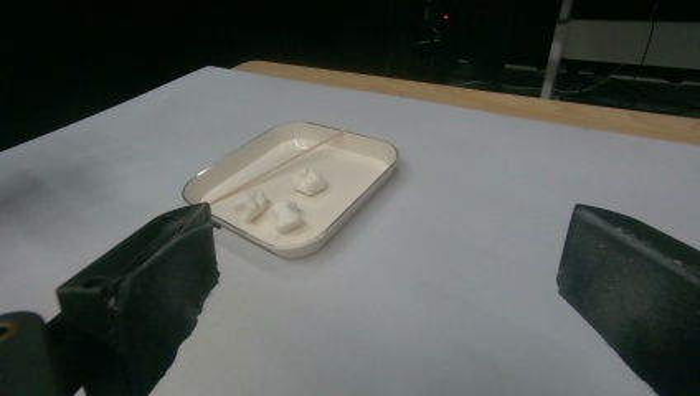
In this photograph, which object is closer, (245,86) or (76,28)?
(245,86)

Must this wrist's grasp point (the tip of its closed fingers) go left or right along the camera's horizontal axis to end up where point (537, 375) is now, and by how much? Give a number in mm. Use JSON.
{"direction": "right", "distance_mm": 82}

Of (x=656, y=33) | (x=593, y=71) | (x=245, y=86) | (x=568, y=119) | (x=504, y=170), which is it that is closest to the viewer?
(x=504, y=170)

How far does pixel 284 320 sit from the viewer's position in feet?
0.70

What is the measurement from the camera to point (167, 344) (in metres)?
0.07

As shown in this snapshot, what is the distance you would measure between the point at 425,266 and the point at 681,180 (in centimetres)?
20.7

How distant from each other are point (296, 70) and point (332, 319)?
0.53m

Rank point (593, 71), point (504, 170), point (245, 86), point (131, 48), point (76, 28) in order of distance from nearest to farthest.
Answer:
point (504, 170)
point (245, 86)
point (76, 28)
point (131, 48)
point (593, 71)

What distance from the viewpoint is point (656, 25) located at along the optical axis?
49.70 inches

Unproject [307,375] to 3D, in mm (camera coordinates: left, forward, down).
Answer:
(22, 186, 93)

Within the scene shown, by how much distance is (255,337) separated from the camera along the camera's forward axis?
0.21m

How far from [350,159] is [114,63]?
108.3 centimetres

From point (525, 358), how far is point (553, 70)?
160.3cm

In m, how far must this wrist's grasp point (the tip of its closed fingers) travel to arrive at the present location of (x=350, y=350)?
0.11

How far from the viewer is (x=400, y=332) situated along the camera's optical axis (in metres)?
0.20

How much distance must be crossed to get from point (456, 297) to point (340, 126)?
0.25m

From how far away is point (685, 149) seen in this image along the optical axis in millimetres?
293

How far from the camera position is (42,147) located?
45.8 centimetres

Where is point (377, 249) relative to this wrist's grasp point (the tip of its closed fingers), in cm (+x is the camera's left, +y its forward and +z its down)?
(-1.0, 13.7, 3.0)

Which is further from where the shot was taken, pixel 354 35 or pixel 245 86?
pixel 354 35

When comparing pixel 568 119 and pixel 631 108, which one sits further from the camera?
pixel 631 108

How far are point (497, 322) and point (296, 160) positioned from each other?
23.2 centimetres

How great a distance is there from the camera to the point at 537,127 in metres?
0.35

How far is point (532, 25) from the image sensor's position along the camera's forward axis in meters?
1.56

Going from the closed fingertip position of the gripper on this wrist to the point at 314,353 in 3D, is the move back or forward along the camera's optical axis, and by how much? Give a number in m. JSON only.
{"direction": "forward", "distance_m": 0.083}

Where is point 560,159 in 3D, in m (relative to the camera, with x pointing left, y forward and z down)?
(-0.179, 0.303, -0.033)

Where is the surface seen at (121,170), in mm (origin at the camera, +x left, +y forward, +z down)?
(245, 383, -29)
